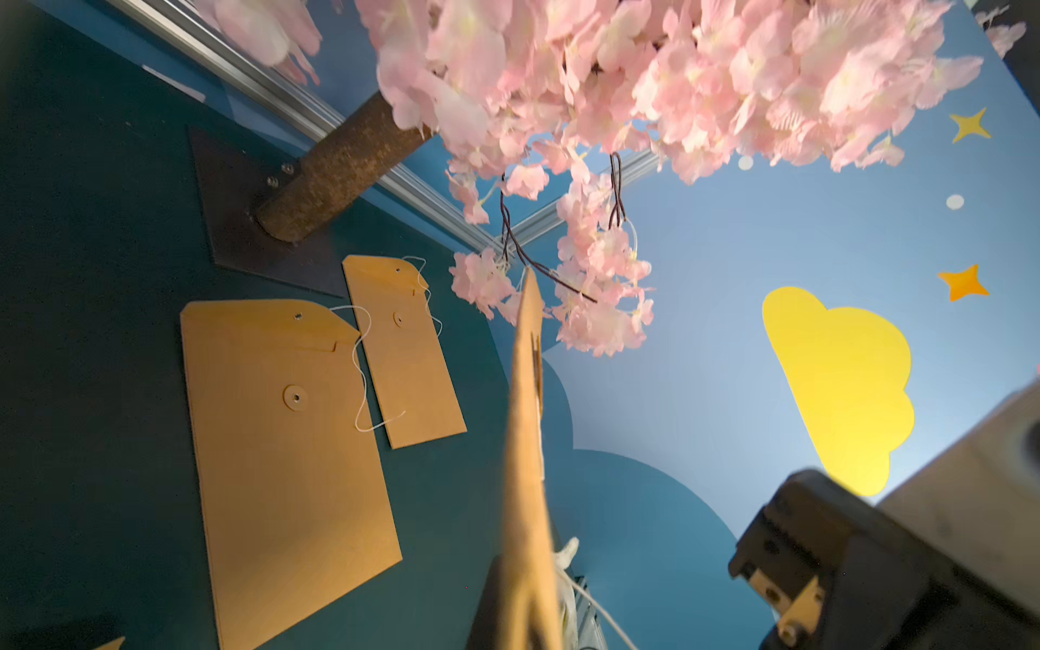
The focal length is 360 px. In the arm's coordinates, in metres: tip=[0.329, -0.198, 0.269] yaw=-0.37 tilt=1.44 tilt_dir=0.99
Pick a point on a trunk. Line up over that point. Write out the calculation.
Trunk: pixel (338, 168)
Where the gripper would land: below the image
Gap right in the image: about -0.084 m
Gap up in the image: about 0.313 m
Image right, in the arm's axes = (cos(yaw), sin(yaw)) = (cos(-0.37), sin(-0.37)) = (0.932, -0.362)
Image up, in the arm's axes = (-sin(yaw), cos(yaw)) = (0.362, 0.932)
Move = gap right * image right + gap up * image up = -0.084 * (0.932, -0.362) + 0.313 * (0.362, 0.932) = (0.035, 0.322) m
Goal = tip + move = (0.329, -0.198) + (0.035, 0.322) = (0.364, 0.124) m
Distance to move = sqrt(0.035^2 + 0.322^2) = 0.324 m
Lined up already (within 0.02 m)? 0.324 >= 0.02, so no
